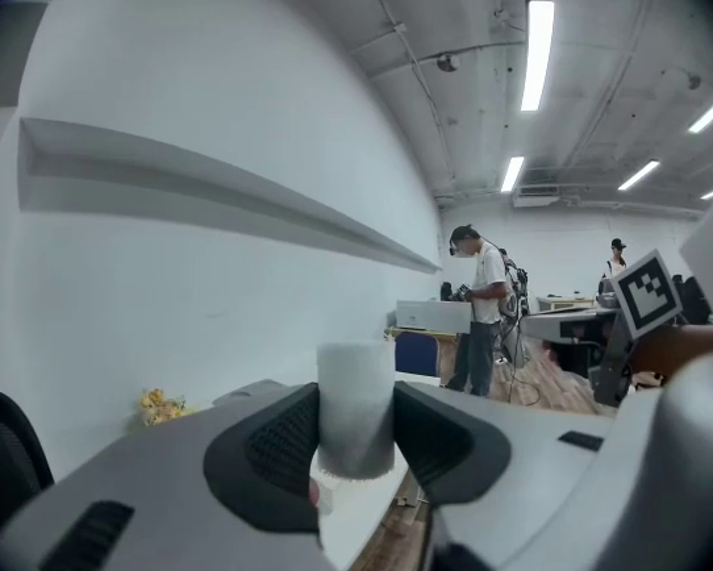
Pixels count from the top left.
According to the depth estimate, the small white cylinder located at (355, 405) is 3.6 inches from the camera.
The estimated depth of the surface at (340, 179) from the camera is 35.4 inches.
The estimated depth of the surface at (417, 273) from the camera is 110.4 inches.
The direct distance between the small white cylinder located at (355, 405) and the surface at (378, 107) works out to 85.7 inches.
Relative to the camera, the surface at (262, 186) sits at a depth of 23.1 inches.
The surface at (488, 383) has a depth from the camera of 54.1 inches.
